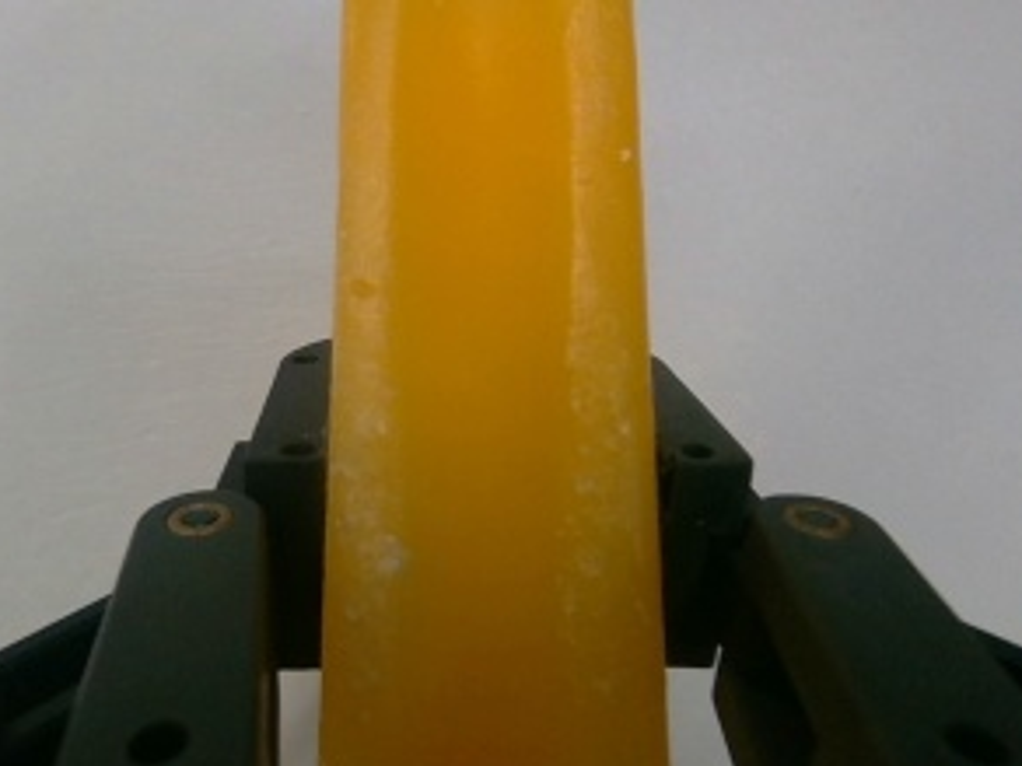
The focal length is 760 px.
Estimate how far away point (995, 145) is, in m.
0.183
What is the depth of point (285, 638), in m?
0.085
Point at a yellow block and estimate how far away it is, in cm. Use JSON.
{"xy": [495, 725], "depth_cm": 6.9}
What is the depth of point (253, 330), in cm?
15.9
